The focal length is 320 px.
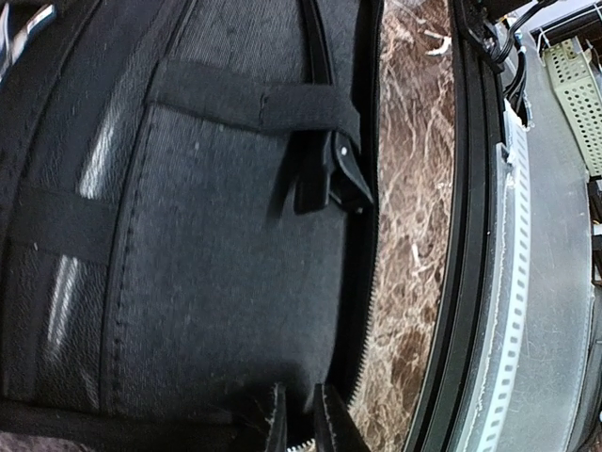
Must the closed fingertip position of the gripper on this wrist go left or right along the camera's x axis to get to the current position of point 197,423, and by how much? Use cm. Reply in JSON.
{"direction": "left", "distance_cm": 3.1}

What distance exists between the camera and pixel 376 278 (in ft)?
0.437

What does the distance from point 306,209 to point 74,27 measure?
0.101 meters

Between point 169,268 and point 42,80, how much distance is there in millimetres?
72

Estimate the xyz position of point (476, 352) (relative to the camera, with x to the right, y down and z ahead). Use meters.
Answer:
(0.114, 0.078, 0.168)

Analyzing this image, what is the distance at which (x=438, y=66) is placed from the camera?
190mm

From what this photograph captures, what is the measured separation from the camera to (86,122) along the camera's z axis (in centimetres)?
7.8

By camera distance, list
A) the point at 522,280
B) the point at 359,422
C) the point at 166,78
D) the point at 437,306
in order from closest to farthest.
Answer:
the point at 166,78 < the point at 359,422 < the point at 437,306 < the point at 522,280

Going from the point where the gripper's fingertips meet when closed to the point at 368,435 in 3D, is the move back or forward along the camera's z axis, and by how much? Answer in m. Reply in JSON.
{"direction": "forward", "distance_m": 0.030}

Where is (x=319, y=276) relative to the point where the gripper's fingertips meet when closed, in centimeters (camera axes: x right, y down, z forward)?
(0.6, -3.7, 1.5)

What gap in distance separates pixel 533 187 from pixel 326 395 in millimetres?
289

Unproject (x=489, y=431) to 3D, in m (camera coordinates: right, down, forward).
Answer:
(0.142, 0.148, 0.171)

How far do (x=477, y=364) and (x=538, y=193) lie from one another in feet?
0.639

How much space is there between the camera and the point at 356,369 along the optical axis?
0.110 meters

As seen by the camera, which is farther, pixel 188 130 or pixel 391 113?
pixel 391 113

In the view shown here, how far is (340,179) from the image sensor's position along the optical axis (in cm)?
10.4

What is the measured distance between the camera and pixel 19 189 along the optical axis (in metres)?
0.067

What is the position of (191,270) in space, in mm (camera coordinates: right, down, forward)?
(-28, 12, 87)

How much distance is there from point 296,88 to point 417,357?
13.2 cm

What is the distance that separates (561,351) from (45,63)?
18.86 inches

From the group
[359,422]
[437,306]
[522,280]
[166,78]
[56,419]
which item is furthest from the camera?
[522,280]

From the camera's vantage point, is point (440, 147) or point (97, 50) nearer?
point (97, 50)

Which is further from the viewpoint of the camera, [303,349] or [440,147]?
[440,147]

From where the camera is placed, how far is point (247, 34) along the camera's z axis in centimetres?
10.7

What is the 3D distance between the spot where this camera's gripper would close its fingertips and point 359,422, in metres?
0.049

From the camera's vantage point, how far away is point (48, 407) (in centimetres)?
6.3

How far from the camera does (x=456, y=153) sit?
0.594ft
